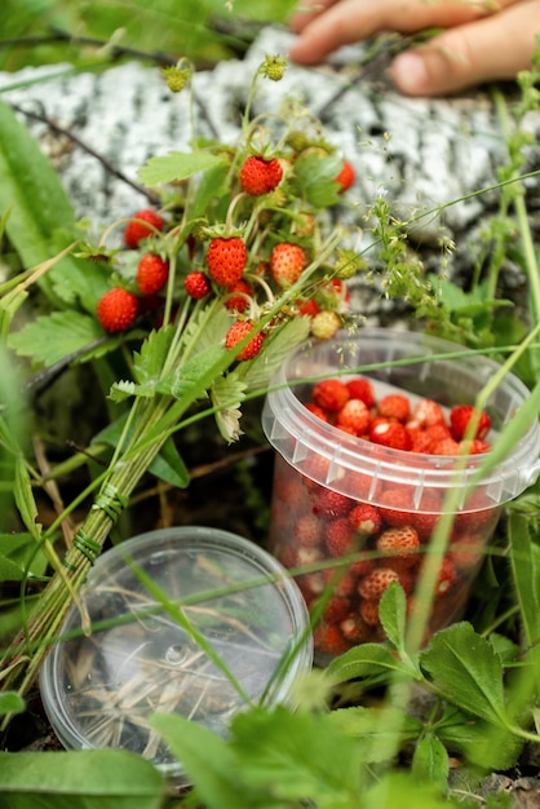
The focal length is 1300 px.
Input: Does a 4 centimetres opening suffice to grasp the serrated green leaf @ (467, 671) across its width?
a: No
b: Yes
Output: b
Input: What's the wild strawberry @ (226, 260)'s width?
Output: 1.3 centimetres
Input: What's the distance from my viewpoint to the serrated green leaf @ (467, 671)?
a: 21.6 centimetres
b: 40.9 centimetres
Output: b
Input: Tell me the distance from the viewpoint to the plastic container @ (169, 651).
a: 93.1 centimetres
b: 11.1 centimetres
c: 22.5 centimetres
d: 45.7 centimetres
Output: d
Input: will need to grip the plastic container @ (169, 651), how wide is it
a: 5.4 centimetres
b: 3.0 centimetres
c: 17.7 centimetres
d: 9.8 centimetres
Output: d
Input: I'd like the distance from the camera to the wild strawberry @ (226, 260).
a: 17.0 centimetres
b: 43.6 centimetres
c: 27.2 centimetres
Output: b
